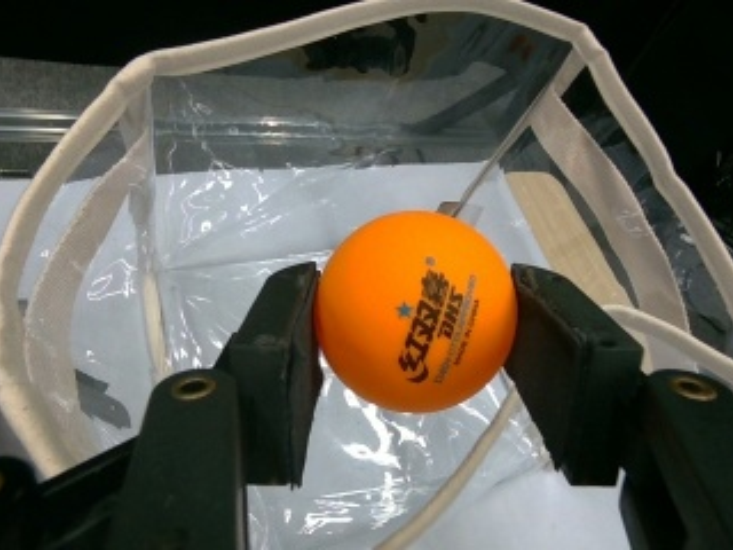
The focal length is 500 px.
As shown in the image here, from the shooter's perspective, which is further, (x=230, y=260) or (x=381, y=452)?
(x=230, y=260)

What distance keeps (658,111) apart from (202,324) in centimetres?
136.6

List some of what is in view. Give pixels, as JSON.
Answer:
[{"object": "ball", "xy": [415, 310]}]

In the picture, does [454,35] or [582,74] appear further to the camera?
[582,74]

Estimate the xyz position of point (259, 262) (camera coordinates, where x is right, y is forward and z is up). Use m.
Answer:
(-0.080, 0.375, 0.009)

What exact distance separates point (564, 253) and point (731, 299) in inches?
10.62

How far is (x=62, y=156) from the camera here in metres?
0.149

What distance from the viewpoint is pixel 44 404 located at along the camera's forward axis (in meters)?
0.123

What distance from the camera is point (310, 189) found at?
0.422 meters

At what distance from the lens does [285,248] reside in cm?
38.7

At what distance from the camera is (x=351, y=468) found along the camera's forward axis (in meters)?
0.318

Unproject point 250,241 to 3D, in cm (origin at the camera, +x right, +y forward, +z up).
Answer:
(-8.8, 38.0, 2.5)

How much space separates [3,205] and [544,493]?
424 mm

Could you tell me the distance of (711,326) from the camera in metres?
0.211

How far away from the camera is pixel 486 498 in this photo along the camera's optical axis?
1.090 ft

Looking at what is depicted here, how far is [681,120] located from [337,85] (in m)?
1.339

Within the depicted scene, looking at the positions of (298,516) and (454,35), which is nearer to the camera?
(454,35)

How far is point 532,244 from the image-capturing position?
46.7 centimetres
